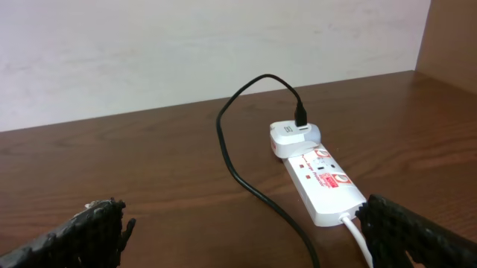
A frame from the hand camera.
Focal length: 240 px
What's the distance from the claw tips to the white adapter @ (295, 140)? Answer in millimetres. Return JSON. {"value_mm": 258}
